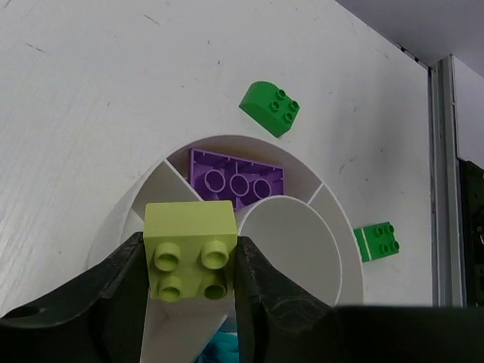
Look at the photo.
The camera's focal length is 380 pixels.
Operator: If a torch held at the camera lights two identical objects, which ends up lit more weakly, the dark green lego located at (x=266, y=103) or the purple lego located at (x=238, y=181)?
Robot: the dark green lego
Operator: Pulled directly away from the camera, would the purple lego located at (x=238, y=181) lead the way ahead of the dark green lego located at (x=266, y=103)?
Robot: no
